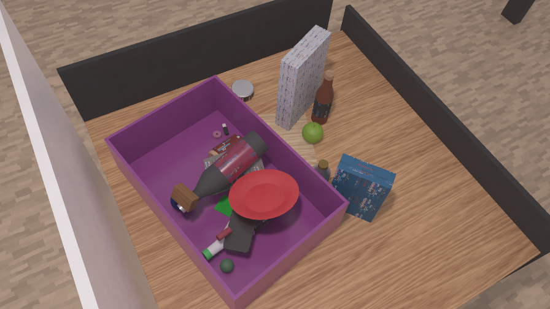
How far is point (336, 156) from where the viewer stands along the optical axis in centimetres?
144.2

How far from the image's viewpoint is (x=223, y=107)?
1460 mm

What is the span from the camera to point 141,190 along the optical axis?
3.979ft

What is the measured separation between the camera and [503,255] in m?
1.284

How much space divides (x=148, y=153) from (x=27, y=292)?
2.902ft

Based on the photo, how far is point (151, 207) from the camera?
4.144 feet

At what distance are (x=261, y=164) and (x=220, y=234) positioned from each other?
24.4 cm

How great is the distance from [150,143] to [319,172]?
0.556m

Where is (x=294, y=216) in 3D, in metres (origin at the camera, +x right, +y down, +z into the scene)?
(0.061, 0.192, 1.310)

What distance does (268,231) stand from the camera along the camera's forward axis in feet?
4.199

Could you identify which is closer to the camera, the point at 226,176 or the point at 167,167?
the point at 226,176

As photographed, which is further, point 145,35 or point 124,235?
point 145,35

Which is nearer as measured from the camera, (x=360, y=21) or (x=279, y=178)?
(x=279, y=178)

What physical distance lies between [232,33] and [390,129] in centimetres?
70.2

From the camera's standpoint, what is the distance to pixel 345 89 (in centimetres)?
160.6

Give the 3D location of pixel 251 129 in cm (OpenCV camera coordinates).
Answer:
(-7.6, -8.2, 137.8)

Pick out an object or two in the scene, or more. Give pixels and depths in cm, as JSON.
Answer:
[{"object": "bottle", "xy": [323, 99], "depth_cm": 139.3}, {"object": "ball", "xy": [226, 265], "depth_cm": 117.7}, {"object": "block", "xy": [185, 197], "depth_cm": 115.0}, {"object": "phone", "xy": [239, 233], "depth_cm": 118.3}]

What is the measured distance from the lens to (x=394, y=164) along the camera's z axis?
1438 mm
